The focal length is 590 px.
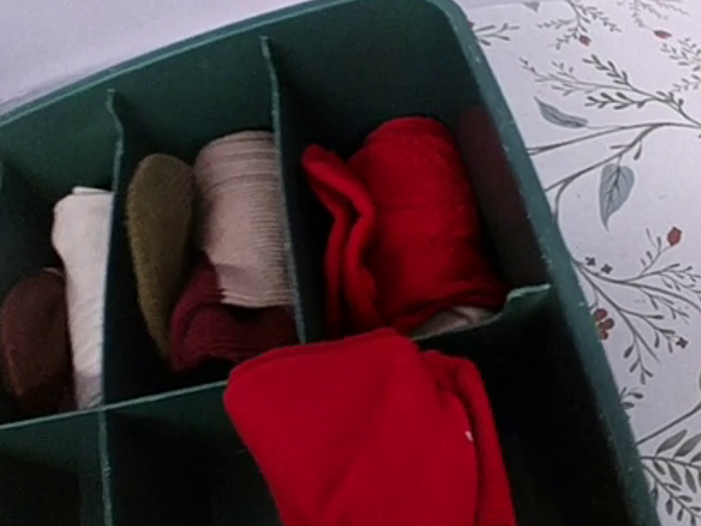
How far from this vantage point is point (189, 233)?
0.182m

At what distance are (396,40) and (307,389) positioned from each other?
133mm

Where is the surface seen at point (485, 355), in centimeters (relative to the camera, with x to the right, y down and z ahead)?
(3.4, 2.4, 14.5)

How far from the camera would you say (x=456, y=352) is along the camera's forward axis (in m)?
0.141

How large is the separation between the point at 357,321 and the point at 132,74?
0.121 metres

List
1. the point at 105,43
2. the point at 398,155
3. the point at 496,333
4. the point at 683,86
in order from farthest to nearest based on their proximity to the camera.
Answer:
the point at 105,43
the point at 683,86
the point at 398,155
the point at 496,333

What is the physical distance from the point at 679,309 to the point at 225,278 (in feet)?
0.520

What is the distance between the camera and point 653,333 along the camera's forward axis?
0.618ft

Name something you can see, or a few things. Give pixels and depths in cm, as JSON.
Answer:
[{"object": "rolled bright red socks", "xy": [374, 454], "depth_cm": 8.8}, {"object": "green divided box", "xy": [580, 326], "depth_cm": 11.2}]

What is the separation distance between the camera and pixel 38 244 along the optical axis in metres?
0.213

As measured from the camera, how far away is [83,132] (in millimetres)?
206

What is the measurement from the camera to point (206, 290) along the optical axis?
0.532ft

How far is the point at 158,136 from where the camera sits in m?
0.212

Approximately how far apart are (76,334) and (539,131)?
0.203 meters

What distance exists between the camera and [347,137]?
218 millimetres

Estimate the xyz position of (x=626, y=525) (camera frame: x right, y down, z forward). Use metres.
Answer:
(0.052, 0.051, 0.096)

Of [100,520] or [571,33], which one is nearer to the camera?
[100,520]

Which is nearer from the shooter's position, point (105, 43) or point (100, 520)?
point (100, 520)
